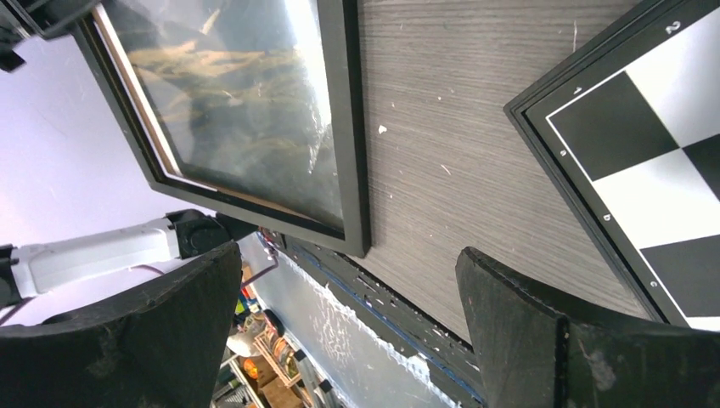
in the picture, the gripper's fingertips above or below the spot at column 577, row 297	above
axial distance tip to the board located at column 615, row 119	4 cm
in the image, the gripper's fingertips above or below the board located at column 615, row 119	below
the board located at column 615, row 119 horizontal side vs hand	right
